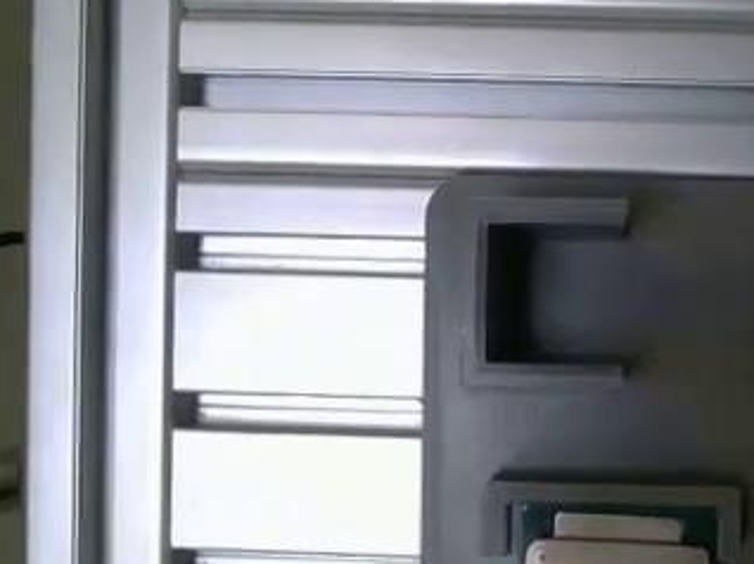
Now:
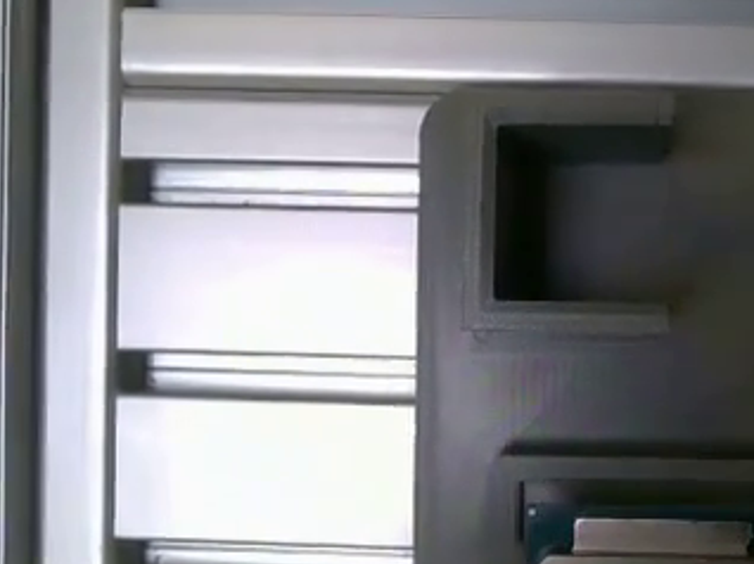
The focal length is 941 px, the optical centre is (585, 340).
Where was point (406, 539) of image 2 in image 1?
[414, 549]
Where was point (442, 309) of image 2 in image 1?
[443, 359]
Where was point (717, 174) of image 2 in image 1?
[669, 247]
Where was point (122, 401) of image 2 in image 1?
[176, 435]
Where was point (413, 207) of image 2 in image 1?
[420, 273]
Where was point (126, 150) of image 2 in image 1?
[180, 225]
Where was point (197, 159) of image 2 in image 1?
[239, 232]
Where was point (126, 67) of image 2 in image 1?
[181, 156]
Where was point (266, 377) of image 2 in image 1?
[297, 414]
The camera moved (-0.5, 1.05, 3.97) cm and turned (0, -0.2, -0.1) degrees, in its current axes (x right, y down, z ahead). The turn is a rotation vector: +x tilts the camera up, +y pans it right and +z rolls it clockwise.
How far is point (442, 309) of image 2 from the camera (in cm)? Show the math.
In image 1: (443, 359)
Lens distortion: small
Corrected for the turn = (443, 359) rotated by (0, 0.2, 0.1) degrees = (446, 359)
Disparity in y = 359 − 309 = 50 px
Pixels from centre = 359 − 340 = 19 px
Depth = (focal length × move down − pixels from centre × move ahead) ÷ disparity = (941 × 1.05 − 19 × 3.97) ÷ 50 = (988.05 − 75.43) ÷ 50 = 912.62 ÷ 50 = 18.3 cm
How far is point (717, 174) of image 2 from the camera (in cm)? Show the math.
In image 1: (669, 247)
Lens distortion: small
Corrected for the turn = (669, 247) rotated by (0, 0.2, 0.1) degrees = (672, 247)
Disparity in y = 247 − 174 = 73 px
Pixels from centre = 247 − 340 = -93 px
Depth = (focal length × move down − pixels from centre × move ahead) ÷ disparity = (941 × 1.05 − (-93) × 3.97) ÷ 73 = (988.05 − (-369.21)) ÷ 73 = 1357.26 ÷ 73 = 18.6 cm
